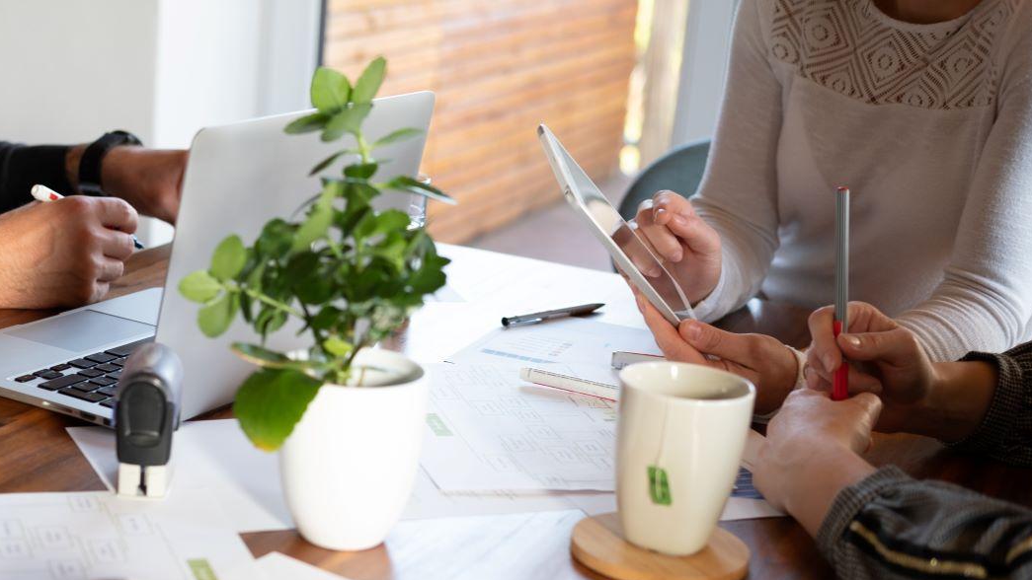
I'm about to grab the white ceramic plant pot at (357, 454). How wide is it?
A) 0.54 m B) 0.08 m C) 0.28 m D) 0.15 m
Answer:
B)
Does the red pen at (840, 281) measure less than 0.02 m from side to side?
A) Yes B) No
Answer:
A)
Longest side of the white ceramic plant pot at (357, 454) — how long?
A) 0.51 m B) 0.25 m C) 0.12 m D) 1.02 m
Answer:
C)
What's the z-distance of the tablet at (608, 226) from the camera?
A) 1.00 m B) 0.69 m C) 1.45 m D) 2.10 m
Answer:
C)
